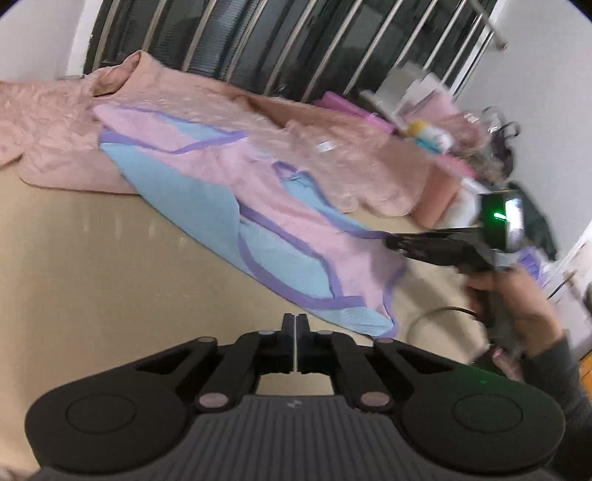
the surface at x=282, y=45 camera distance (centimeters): 68.3
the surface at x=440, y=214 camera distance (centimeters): 53.6
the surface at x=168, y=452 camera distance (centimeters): 3.9
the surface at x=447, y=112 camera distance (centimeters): 62.5
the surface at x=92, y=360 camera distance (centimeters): 12.6
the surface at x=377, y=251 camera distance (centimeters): 33.8
